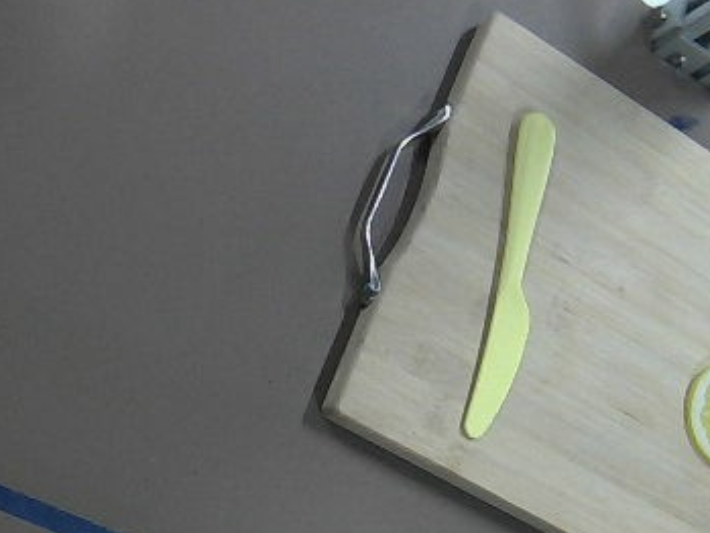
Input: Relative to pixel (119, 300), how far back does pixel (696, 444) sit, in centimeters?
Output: It's 10.3 cm deeper.
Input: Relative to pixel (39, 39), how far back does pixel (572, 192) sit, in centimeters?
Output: It's 9.3 cm deeper.
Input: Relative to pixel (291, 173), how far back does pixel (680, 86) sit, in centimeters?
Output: It's 12.0 cm deeper.
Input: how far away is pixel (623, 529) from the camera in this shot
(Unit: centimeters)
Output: I'd estimate 49.5 cm.
